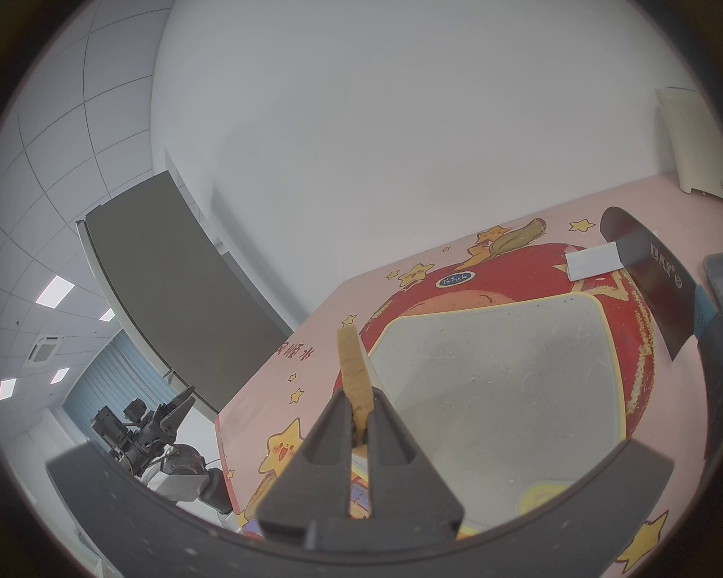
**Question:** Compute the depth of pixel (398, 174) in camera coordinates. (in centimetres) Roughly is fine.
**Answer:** 39 cm or so.

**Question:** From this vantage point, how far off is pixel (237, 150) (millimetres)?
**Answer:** The depth is 571 mm.

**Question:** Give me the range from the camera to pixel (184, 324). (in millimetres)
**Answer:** 588 mm or so.

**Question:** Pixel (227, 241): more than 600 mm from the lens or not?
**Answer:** yes

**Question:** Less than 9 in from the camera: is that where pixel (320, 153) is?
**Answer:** no

